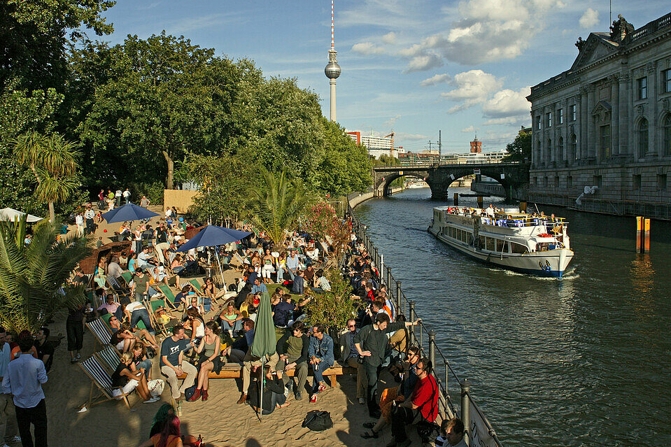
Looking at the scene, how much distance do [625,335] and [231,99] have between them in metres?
34.0

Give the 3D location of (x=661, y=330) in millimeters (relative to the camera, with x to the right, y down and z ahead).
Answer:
(11704, 3851, 18810)

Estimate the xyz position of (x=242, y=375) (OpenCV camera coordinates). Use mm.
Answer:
(-1930, 3159, 10523)

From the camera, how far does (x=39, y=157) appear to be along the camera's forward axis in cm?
2259

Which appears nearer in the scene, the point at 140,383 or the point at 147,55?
the point at 140,383

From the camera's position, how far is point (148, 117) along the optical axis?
117 ft

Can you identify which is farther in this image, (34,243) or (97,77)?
(97,77)

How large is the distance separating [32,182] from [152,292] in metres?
10.7

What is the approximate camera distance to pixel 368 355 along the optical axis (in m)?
9.60

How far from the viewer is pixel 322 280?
58.5ft

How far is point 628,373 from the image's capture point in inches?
598

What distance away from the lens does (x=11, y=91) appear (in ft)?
75.0

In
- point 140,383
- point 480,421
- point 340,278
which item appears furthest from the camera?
point 340,278

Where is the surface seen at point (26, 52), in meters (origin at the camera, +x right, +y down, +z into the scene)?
(-14.72, -8.18, 23.96)

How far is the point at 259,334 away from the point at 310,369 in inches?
73.4

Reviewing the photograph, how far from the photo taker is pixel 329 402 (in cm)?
1021

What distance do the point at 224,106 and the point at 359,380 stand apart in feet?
115

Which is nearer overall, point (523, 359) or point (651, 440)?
point (651, 440)

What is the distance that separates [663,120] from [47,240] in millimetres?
59399

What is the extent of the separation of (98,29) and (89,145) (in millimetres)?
14489

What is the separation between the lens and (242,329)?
481 inches

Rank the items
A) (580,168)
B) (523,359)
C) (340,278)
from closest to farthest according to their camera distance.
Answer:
1. (340,278)
2. (523,359)
3. (580,168)

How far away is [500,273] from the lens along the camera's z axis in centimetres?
3041
